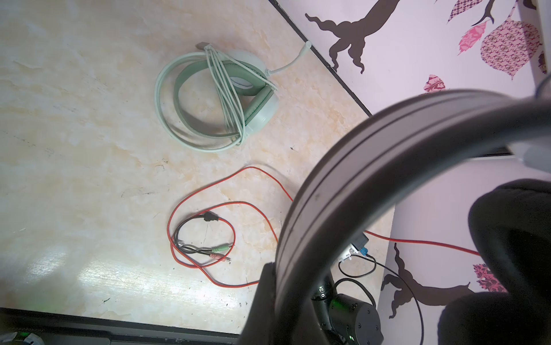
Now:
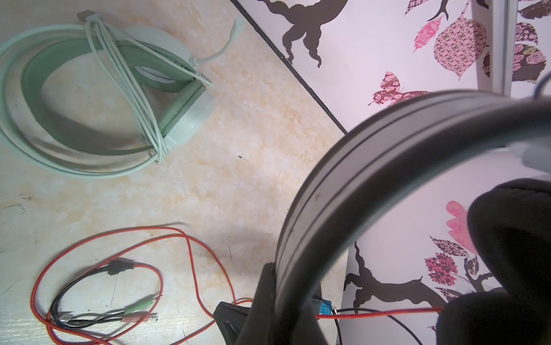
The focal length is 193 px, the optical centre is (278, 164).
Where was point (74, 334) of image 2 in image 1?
[184, 256]
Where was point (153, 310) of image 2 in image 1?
[228, 255]
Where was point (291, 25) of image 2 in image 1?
[337, 39]
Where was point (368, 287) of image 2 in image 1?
[408, 289]
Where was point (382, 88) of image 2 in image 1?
[426, 90]
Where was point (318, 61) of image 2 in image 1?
[361, 68]
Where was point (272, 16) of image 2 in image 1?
[321, 33]
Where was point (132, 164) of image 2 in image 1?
[220, 146]
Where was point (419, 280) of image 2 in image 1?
[466, 286]
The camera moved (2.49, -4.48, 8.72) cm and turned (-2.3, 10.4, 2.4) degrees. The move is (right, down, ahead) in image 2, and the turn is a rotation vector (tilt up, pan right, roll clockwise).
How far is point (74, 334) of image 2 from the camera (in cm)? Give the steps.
In image 1: (184, 256)
Lens distortion: small, but non-square pixels can throw off triangulation
Depth by eye ≈ 24.2 cm
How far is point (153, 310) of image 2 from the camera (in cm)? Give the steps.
In image 1: (228, 255)
Lens distortion: small, but non-square pixels can throw off triangulation
Depth by eye ≈ 30.3 cm
